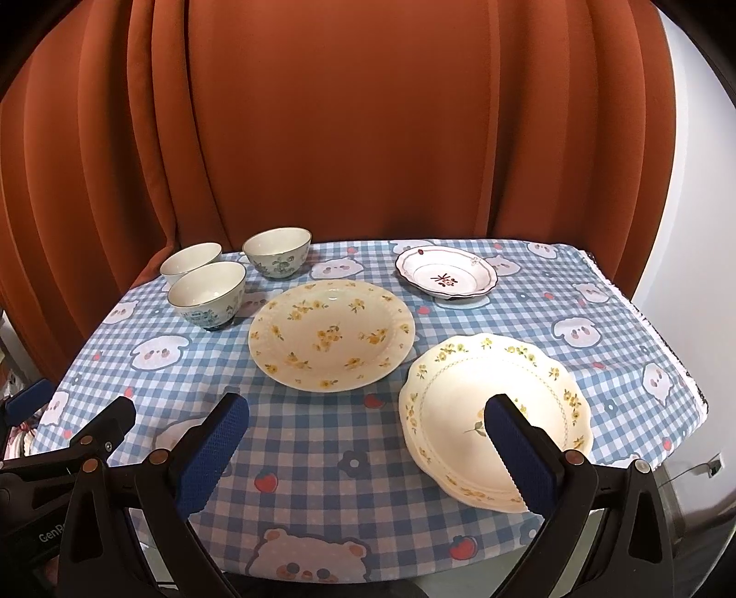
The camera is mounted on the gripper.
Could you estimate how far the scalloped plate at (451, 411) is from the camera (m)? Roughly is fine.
I'd say 0.27 m.
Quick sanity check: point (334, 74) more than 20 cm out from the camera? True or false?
true
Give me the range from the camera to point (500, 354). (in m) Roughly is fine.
0.31 m from the camera.
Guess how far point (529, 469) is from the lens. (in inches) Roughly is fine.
Roughly 3 in from the viewpoint.
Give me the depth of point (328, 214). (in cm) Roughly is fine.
Maybe 57 cm.
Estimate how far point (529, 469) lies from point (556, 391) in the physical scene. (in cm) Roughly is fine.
Somewhere around 26 cm.
